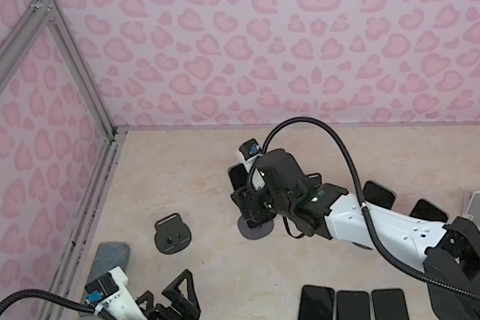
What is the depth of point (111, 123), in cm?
123.4
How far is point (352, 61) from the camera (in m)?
1.107
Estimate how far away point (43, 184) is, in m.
0.970
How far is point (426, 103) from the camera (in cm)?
120.7
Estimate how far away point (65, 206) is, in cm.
105.5
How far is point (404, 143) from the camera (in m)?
1.207
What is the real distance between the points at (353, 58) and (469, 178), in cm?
42.8
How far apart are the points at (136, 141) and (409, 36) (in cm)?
77.2
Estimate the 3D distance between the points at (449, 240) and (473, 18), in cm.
66.4
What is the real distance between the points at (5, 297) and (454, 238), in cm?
55.4
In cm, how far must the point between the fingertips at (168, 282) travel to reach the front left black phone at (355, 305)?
38.7
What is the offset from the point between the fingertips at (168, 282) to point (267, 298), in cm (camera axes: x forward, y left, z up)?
19.0, -15.2, -8.6
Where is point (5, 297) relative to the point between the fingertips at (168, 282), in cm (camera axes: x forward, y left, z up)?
-23.6, 11.6, 4.7
